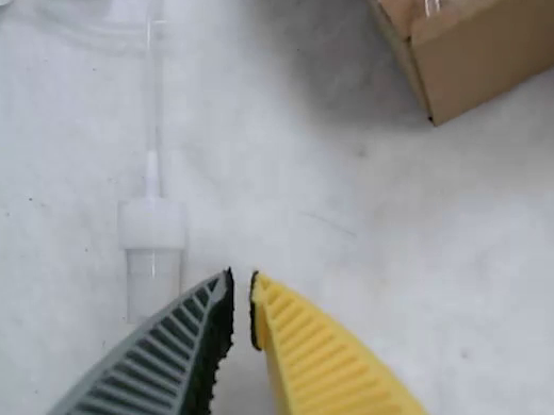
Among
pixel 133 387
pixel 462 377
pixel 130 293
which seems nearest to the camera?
pixel 133 387

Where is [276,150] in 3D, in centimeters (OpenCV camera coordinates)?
(0.0, -2.1, 17.5)

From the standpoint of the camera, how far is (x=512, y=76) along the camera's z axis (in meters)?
0.135

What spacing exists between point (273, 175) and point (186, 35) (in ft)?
0.250

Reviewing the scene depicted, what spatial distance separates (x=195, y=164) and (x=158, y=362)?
0.349 ft

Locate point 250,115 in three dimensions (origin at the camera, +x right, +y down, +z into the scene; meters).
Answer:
(-0.010, -0.035, 0.182)

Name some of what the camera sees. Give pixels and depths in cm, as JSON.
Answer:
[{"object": "white table", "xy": [442, 275], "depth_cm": 14.3}]

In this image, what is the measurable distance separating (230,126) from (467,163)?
0.087 m

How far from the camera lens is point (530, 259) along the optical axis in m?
0.133

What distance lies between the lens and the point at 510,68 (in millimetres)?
131

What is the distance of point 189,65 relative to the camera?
7.85 inches

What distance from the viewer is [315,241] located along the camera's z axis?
0.162 metres

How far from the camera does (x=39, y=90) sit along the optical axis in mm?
241

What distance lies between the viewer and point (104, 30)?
227 mm

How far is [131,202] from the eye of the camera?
19.9 cm

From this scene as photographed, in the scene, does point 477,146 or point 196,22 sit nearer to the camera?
point 477,146

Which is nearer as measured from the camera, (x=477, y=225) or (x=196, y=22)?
(x=477, y=225)
